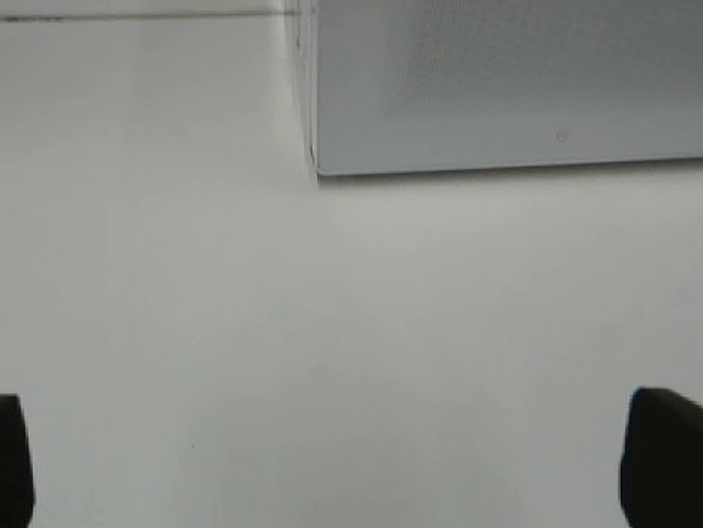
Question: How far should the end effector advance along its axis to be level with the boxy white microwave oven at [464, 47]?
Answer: about 36.3 centimetres

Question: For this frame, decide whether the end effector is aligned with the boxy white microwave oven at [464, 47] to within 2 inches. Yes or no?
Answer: no

